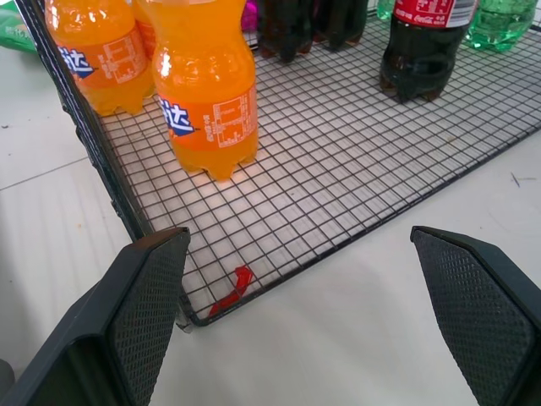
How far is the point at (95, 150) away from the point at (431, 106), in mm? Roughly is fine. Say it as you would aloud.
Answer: Two hundred eighty-five millimetres
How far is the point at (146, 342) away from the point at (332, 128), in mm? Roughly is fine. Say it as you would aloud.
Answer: Two hundred thirty-eight millimetres
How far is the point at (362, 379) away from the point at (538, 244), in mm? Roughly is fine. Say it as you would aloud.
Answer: One hundred forty millimetres
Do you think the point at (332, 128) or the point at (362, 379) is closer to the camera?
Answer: The point at (362, 379)
